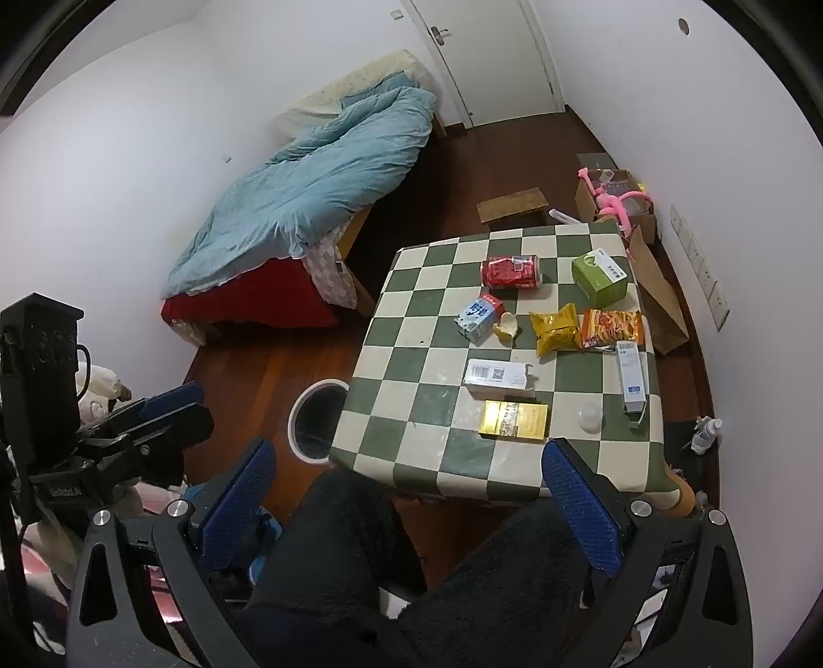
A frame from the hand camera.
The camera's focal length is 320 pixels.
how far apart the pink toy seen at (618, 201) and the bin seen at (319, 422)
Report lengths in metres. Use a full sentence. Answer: The 3D distance between the pink toy seen at (618, 201) and the bin seen at (319, 422) comes to 1.276 m.
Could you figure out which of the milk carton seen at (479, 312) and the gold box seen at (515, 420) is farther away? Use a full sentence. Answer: Of the pair the milk carton seen at (479, 312) and the gold box seen at (515, 420), the one farther out is the milk carton.
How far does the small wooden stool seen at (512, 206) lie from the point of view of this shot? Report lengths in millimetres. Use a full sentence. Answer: Along the camera's viewing axis, the small wooden stool seen at (512, 206) is 1085 mm out.
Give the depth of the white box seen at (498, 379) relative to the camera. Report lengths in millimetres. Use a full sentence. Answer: Relative to the camera, the white box seen at (498, 379) sits at a depth of 466 mm.
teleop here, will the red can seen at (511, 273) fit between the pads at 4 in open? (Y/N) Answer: Y.
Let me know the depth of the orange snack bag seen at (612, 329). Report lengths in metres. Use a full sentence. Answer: The orange snack bag seen at (612, 329) has a depth from the camera of 0.430 m.
